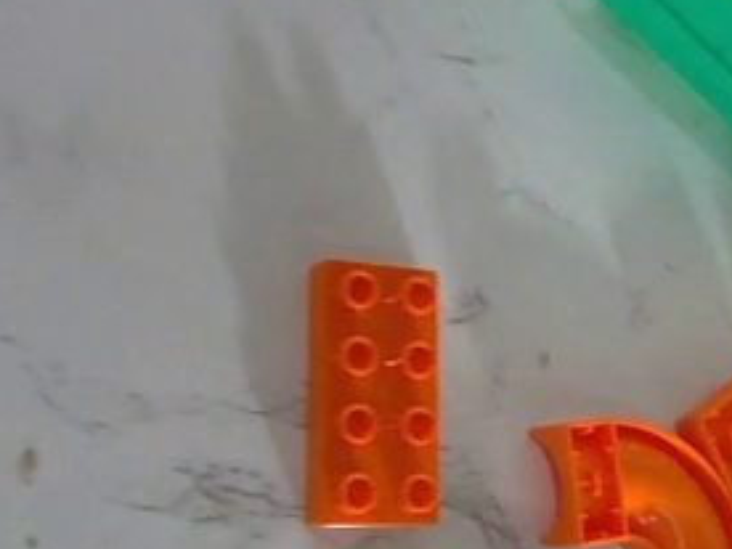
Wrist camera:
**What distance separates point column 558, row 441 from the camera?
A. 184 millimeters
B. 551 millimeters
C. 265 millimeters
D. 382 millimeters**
C. 265 millimeters

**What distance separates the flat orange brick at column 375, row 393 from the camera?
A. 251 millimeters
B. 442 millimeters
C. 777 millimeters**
A. 251 millimeters

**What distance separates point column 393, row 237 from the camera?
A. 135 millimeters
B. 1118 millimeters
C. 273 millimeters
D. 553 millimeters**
C. 273 millimeters

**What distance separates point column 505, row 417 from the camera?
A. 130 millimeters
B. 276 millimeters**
B. 276 millimeters

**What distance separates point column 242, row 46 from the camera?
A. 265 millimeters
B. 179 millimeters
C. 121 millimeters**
A. 265 millimeters

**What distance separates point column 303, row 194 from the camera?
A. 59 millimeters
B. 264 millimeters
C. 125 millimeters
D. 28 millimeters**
B. 264 millimeters

